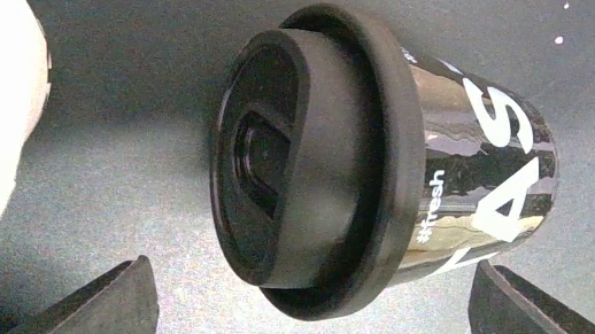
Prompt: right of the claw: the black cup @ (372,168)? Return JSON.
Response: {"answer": true}

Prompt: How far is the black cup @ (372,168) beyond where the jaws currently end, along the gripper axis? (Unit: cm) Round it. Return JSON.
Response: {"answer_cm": 1}

